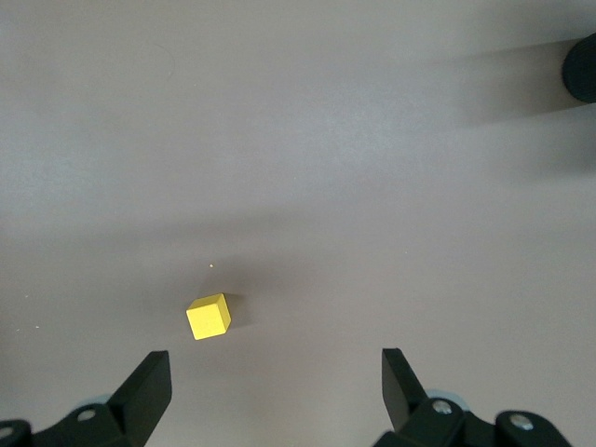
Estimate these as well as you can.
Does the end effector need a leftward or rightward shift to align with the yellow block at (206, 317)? Hmm, left.
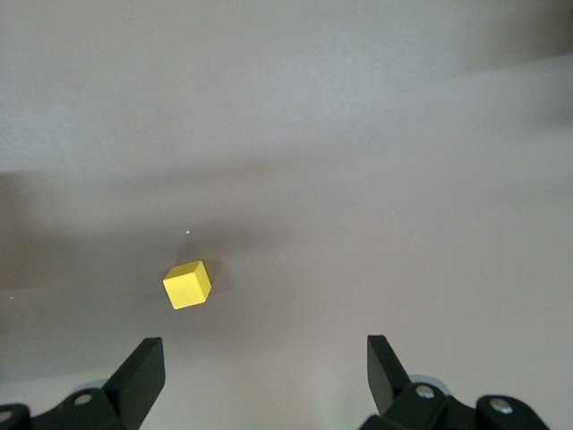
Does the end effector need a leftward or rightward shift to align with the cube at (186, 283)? Hmm, left.
